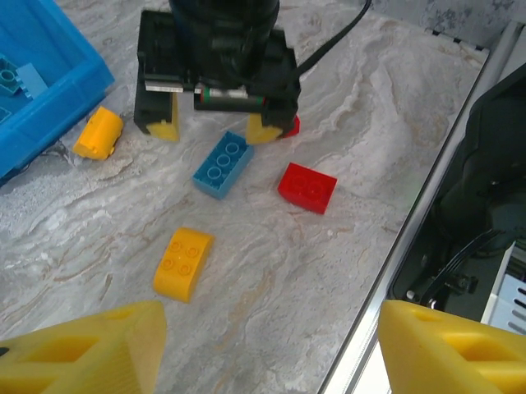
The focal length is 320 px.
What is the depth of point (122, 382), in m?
0.069
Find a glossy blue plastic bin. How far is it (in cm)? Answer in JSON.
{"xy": [39, 36], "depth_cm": 35.7}
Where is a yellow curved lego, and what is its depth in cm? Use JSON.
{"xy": [95, 143], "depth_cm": 32.0}
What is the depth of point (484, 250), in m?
0.265
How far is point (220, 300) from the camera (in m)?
0.276
